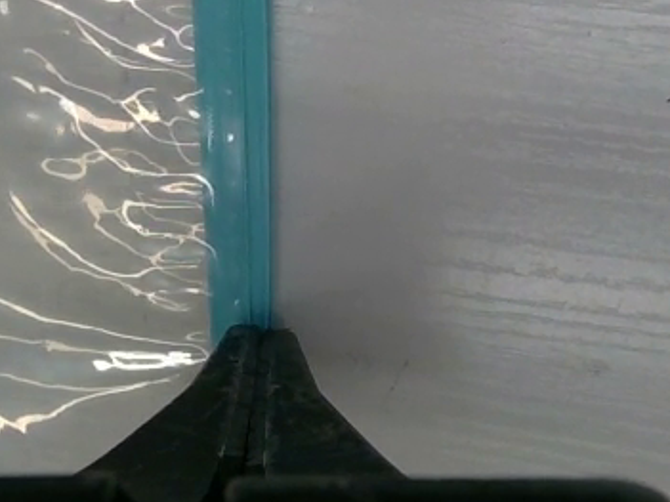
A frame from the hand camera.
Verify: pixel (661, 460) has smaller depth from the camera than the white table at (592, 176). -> no
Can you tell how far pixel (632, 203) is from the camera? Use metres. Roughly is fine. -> 0.14 metres
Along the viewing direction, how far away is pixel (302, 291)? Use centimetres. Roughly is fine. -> 14 centimetres
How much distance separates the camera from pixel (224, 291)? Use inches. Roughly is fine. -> 6 inches
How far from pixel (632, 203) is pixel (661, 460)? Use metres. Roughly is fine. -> 0.06 metres
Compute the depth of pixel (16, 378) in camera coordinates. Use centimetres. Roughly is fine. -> 16 centimetres
